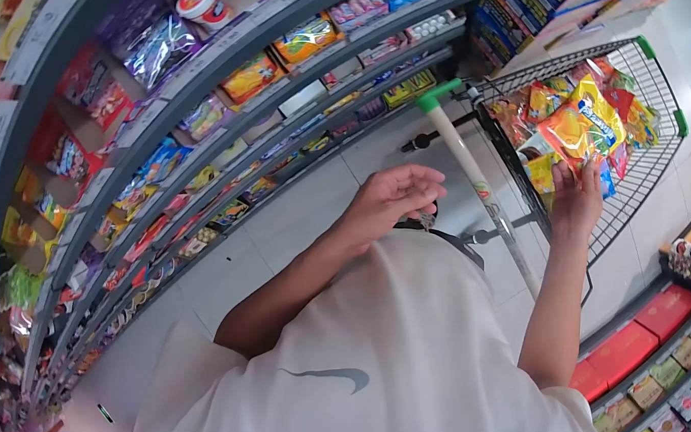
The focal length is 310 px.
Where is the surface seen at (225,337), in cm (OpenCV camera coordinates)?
(-15.7, 14.9, 35.8)

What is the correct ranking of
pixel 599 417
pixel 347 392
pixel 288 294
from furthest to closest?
pixel 599 417 > pixel 288 294 > pixel 347 392

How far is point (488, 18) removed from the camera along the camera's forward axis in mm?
784

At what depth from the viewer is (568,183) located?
381mm

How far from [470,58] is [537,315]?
1033mm

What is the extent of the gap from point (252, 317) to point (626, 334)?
5.604 ft

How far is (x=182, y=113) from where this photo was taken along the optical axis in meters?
0.426

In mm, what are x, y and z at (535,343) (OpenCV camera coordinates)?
(252, 169, 336)

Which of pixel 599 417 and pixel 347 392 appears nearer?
pixel 347 392

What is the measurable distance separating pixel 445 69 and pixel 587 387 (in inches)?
61.51

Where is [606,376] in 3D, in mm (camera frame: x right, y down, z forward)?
(1174, 711, 907)

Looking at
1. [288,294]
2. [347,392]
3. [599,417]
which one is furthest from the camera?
[599,417]

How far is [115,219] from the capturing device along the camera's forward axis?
620 mm

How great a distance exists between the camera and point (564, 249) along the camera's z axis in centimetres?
34.5

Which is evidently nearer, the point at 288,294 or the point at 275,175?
the point at 288,294

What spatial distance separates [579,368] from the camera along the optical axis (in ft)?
3.503

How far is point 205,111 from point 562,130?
63.7cm

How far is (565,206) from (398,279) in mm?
271

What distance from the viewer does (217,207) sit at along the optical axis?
109.0 centimetres

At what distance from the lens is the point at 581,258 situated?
0.333 m

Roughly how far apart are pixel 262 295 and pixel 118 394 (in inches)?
107.78

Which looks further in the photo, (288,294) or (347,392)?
(288,294)

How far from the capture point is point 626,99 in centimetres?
58.3
